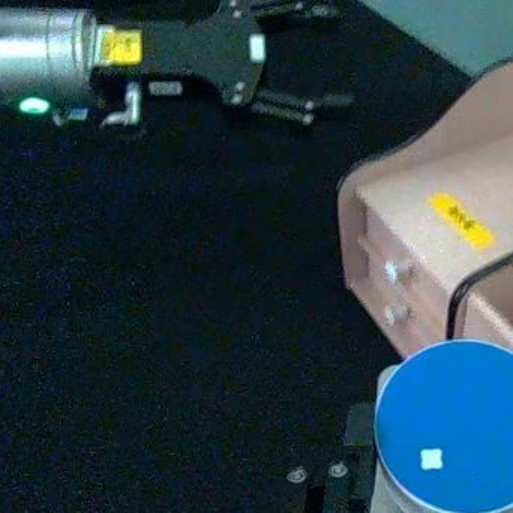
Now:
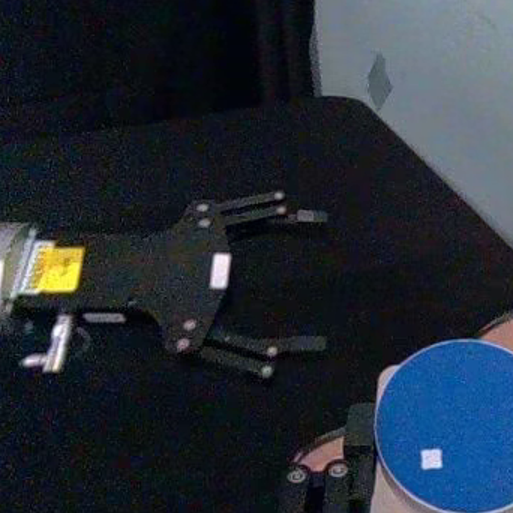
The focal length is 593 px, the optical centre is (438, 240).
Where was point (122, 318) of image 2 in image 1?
[179, 89]
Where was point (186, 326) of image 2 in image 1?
[237, 86]
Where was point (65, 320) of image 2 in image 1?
[134, 87]
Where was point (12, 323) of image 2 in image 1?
[90, 90]
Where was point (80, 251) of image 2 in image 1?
[137, 33]
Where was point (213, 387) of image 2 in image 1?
[243, 190]
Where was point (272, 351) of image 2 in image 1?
[309, 106]
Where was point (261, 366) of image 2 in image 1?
[302, 116]
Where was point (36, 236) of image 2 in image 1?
[97, 24]
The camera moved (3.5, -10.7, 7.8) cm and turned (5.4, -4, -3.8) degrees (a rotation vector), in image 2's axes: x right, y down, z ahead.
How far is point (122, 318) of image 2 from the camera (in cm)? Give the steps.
Same point in image 1: (179, 89)
Lens distortion: small
With the camera's turn undone = (179, 89) rotated by (-5.4, 4, 3.8) degrees = (240, 136)
Parallax in y = 136 - 318 = -182 px
Pixels from centre = 136 - 240 = -104 px
Depth = (focal length * move down - pixels from centre * move ahead) / parallax = (593 * (-10.7) - (-104) * 7.8) / (-182) = (-6345.1 - (-811.2)) / (-182) = -5533.9 / (-182) = 30.4 cm
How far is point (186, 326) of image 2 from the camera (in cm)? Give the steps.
Same point in image 1: (237, 86)
Lens distortion: small
With the camera's turn undone = (237, 86) rotated by (-5.4, 4, 3.8) degrees = (294, 136)
Parallax in y = 136 - 326 = -190 px
Pixels from centre = 136 - 240 = -104 px
Depth = (focal length * move down - pixels from centre * move ahead) / parallax = (593 * (-10.7) - (-104) * 7.8) / (-190) = (-6345.1 - (-811.2)) / (-190) = -5533.9 / (-190) = 29.1 cm
